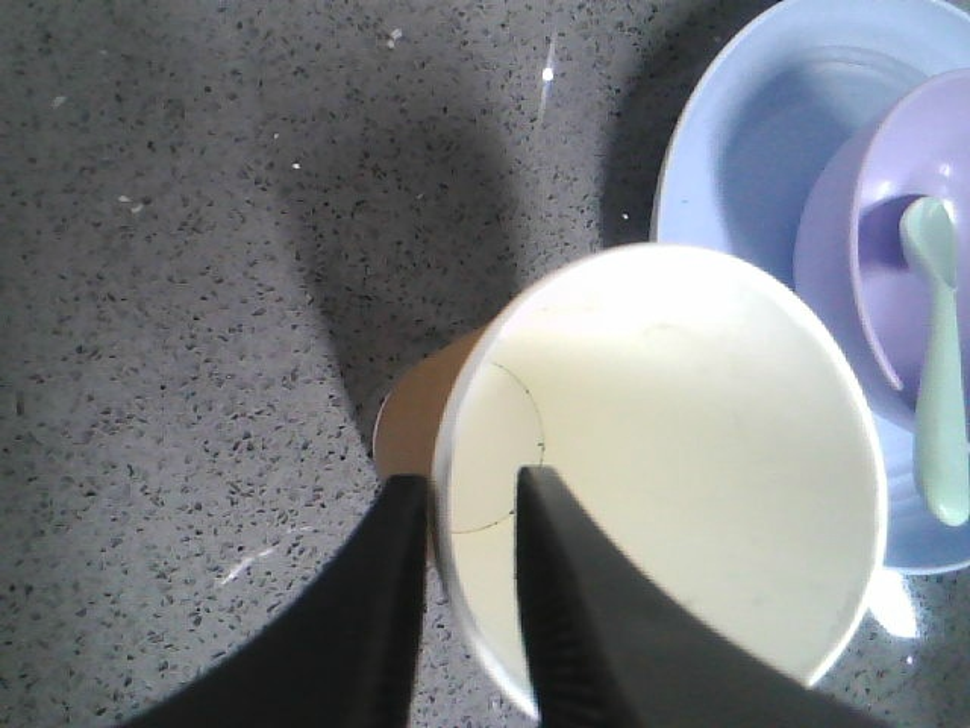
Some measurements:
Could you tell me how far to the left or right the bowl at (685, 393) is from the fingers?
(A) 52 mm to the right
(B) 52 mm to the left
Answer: (A) 52 mm to the right
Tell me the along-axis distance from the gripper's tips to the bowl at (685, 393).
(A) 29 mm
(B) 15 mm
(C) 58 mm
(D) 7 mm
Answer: (C) 58 mm
